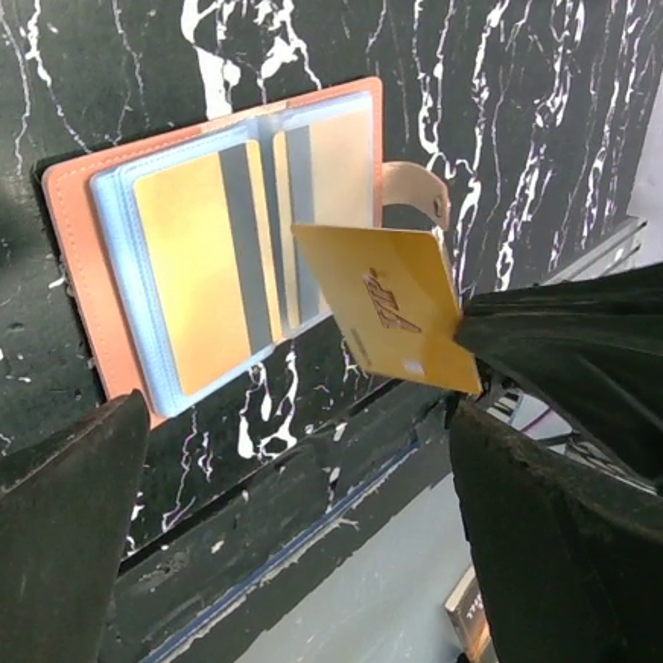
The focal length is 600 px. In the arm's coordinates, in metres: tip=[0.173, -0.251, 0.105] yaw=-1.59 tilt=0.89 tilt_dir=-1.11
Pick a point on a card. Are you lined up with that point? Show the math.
Card: pixel (383, 306)
Going straight down, the gripper lands at: (110, 306)
Gap right in the image: about 0.067 m
Gap up in the image: about -0.003 m
Image right, in the arm's axes = (cos(yaw), sin(yaw)) = (cos(-1.59), sin(-1.59)) = (-0.019, -1.000)
Image up, in the arm's axes = (-sin(yaw), cos(yaw)) = (1.000, -0.019)
Move = gap right * image right + gap up * image up = 0.067 * (-0.019, -1.000) + (-0.003) * (1.000, -0.019) = (-0.004, -0.067) m
Goal = tip + move = (0.173, -0.251) + (-0.004, -0.067) = (0.169, -0.318) m
Length of the move = sqrt((-0.004)^2 + (-0.067)^2) = 0.067 m
Lined up (within 0.02 m)? 0.067 >= 0.02, so no
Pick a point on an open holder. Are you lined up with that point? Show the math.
Open holder: pixel (76, 269)
Going straight down, the gripper lands at: (110, 306)
Gap right in the image: about -0.009 m
Gap up in the image: about 0.016 m
Image right, in the arm's axes = (cos(yaw), sin(yaw)) = (cos(-1.59), sin(-1.59)) = (-0.019, -1.000)
Image up, in the arm's axes = (-sin(yaw), cos(yaw)) = (1.000, -0.019)
Move = gap right * image right + gap up * image up = -0.009 * (-0.019, -1.000) + 0.016 * (1.000, -0.019) = (0.016, 0.009) m
Goal = tip + move = (0.173, -0.251) + (0.016, 0.009) = (0.189, -0.242) m
Length of the move = sqrt(0.016^2 + 0.009^2) = 0.018 m
Lined up (within 0.02 m)? 0.018 < 0.02, so yes
